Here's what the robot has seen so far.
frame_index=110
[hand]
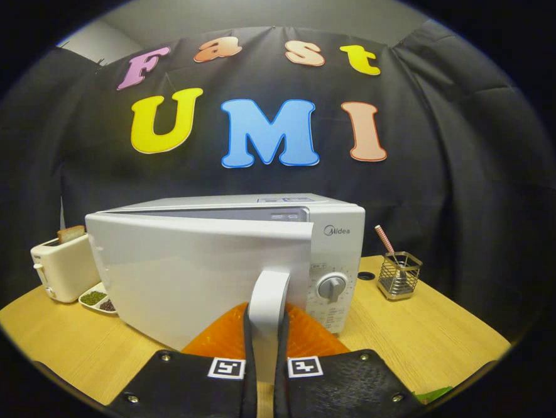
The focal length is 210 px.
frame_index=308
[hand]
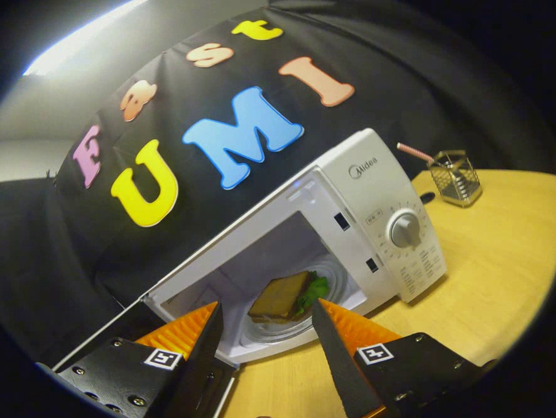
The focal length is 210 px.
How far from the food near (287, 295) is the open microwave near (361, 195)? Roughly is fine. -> 22 cm
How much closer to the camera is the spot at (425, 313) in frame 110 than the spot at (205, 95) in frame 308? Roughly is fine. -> 34 cm
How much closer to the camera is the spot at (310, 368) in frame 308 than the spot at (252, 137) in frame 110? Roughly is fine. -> 47 cm
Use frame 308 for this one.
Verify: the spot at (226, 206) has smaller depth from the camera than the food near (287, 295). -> no
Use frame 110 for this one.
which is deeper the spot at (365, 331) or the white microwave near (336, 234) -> the spot at (365, 331)
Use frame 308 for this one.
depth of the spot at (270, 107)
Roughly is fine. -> 62 cm
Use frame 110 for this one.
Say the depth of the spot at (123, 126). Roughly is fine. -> 62 cm
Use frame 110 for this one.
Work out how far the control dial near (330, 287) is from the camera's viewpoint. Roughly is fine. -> 24 cm
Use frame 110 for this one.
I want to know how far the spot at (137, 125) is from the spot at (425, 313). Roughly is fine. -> 114 cm
